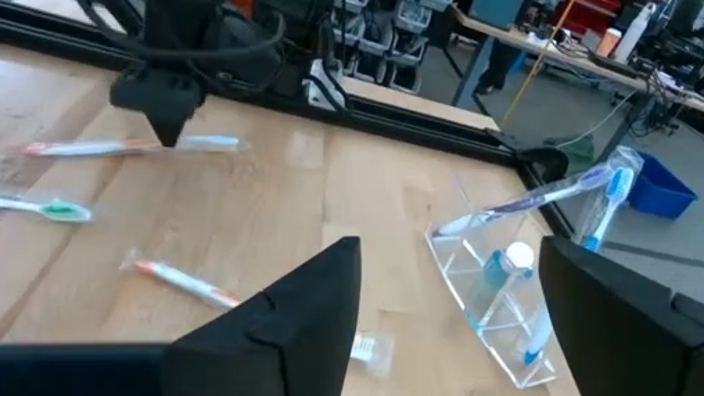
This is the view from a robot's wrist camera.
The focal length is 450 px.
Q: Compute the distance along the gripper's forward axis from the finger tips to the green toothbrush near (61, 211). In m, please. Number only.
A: 0.202
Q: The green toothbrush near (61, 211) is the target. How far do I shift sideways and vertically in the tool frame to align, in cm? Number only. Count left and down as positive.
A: (26.6, 8.3)
